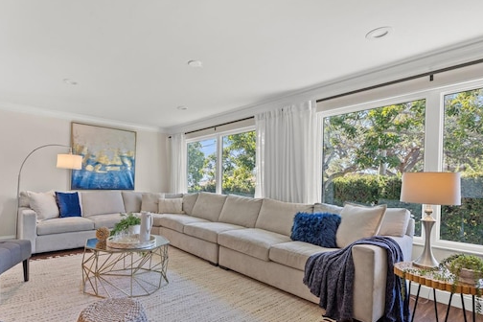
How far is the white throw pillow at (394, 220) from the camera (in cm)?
266.4
